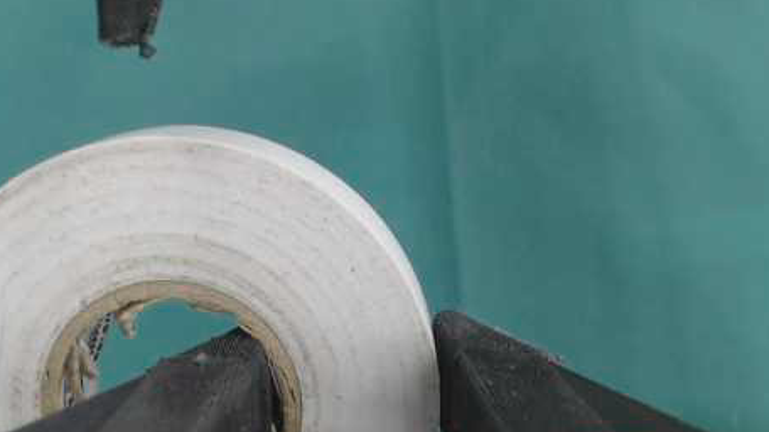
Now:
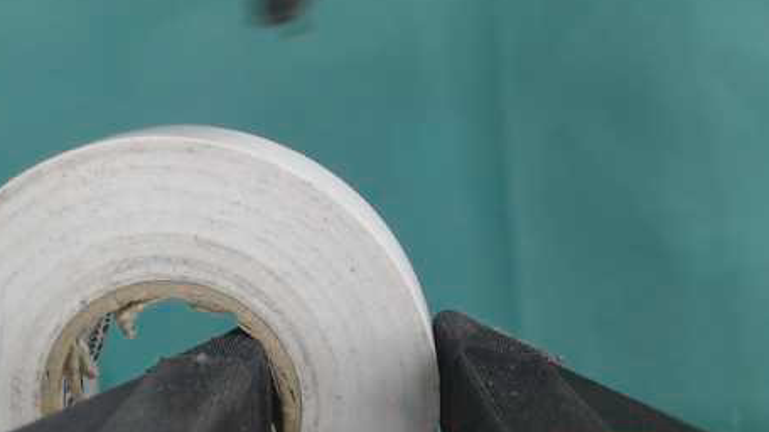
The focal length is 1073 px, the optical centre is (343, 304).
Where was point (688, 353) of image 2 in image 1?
[635, 352]
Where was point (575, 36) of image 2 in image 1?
[519, 37]
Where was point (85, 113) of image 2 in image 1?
[30, 124]
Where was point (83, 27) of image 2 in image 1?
[27, 38]
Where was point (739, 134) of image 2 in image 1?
[683, 132]
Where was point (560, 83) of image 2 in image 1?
[504, 85]
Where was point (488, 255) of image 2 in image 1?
[434, 258]
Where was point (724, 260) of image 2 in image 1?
[670, 259]
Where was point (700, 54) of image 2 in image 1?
[643, 54]
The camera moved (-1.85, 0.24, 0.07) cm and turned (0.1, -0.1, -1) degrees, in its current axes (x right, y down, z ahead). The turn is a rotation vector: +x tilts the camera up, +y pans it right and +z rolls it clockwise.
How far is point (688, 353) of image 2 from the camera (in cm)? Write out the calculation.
Same point in image 1: (635, 352)
Lens distortion: small
With the camera's turn undone = (635, 352) rotated by (-0.1, 0.1, 1) degrees = (636, 359)
Shift in x = 636 − 688 = -52 px
Pixels from centre = 636 − 343 = 293 px
Depth = (focal length × move right − pixels from centre × move ahead) ÷ shift = (1073 × (-1.85) − 293 × 0.07) ÷ (-52) = (-1985.05 − 20.51) ÷ (-52) = -2005.56 ÷ (-52) = 38.6 cm
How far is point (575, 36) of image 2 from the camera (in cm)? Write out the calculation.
Same point in image 1: (519, 37)
Lens distortion: small
With the camera's turn undone = (519, 37) rotated by (-0.1, 0.1, 1) degrees = (525, 42)
Shift in x = 525 − 575 = -50 px
Pixels from centre = 525 − 343 = 182 px
Depth = (focal length × move right − pixels from centre × move ahead) ÷ shift = (1073 × (-1.85) − 182 × 0.07) ÷ (-50) = (-1985.05 − 12.74) ÷ (-50) = -1997.79 ÷ (-50) = 40.0 cm
